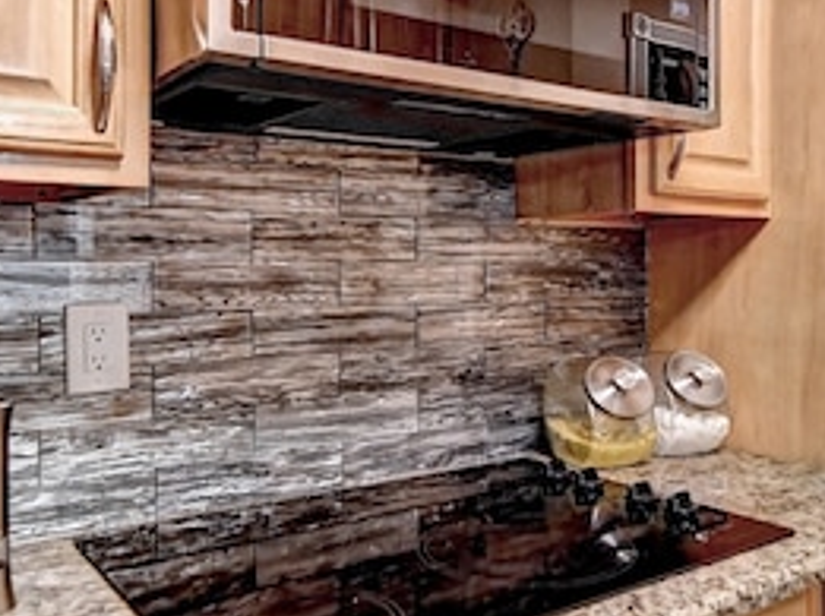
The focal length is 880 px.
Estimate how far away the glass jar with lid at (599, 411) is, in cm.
165.6
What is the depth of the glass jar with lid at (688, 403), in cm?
176.9
